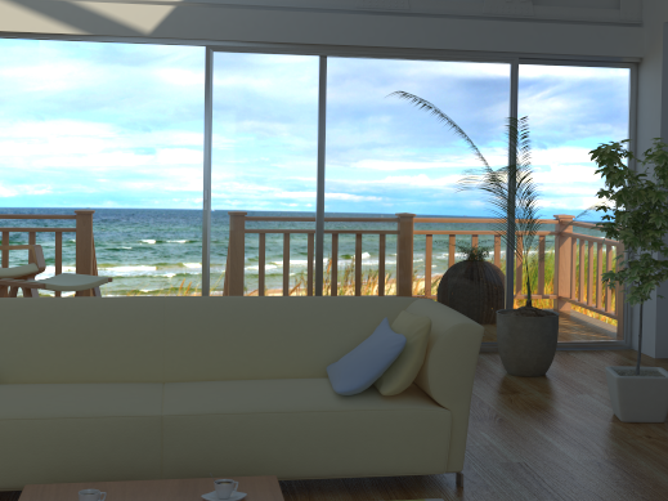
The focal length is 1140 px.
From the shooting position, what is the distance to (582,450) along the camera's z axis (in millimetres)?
5056

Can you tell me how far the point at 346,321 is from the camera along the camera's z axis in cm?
501

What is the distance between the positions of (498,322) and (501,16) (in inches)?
82.5

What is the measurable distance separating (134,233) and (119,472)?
9.76 meters

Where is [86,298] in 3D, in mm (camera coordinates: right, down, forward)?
(-1052, 200, 4988)

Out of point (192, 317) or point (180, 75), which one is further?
point (180, 75)

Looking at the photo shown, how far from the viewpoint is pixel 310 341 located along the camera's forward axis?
4.95m

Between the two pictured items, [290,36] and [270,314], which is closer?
[270,314]

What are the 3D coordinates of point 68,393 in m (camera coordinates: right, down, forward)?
(-1.00, 0.54, 4.44)

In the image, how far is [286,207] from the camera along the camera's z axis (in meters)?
7.39

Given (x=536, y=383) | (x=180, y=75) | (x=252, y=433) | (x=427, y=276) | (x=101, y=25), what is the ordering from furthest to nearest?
(x=180, y=75)
(x=427, y=276)
(x=101, y=25)
(x=536, y=383)
(x=252, y=433)

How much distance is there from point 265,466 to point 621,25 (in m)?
4.63

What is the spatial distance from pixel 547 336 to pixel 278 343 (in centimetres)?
231

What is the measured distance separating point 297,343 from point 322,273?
8.30 ft

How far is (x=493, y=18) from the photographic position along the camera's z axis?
24.6 ft

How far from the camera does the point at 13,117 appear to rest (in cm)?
1333

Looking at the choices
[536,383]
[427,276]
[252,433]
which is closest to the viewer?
[252,433]

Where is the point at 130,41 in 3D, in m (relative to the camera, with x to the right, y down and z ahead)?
(-1.26, -1.30, 7.14)

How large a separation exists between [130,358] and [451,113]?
3.38m

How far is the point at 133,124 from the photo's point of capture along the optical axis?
44.9ft

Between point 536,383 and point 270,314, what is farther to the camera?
point 536,383

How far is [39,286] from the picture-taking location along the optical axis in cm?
754

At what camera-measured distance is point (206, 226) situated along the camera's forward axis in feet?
24.0
